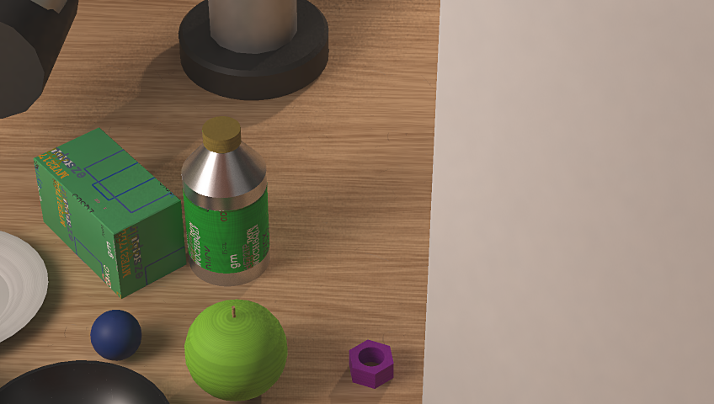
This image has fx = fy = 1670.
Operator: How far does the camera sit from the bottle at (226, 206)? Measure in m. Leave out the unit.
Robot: 1.31
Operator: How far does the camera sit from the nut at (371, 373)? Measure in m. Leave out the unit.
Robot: 1.27
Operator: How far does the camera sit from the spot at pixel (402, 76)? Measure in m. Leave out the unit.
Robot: 1.58
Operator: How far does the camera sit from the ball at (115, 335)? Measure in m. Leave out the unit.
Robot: 1.28
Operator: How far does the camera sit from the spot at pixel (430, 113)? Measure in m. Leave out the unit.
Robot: 1.54
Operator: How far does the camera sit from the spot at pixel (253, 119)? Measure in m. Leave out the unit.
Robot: 1.53
